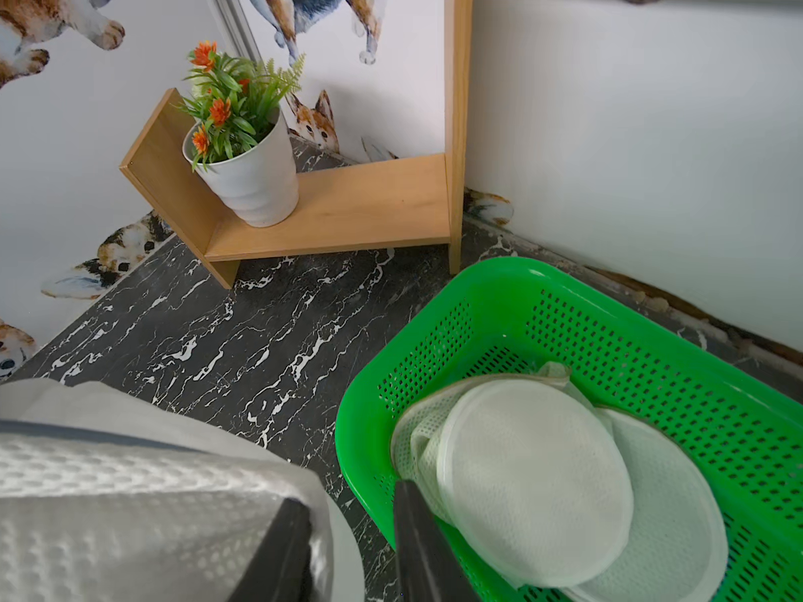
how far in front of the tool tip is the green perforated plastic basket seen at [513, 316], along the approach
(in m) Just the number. 0.276
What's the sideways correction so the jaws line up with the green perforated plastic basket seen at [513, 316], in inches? 6.9 to the right
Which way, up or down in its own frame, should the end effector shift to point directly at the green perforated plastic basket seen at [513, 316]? down
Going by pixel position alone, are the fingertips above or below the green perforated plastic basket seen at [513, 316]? below
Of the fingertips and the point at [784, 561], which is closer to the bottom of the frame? the point at [784, 561]
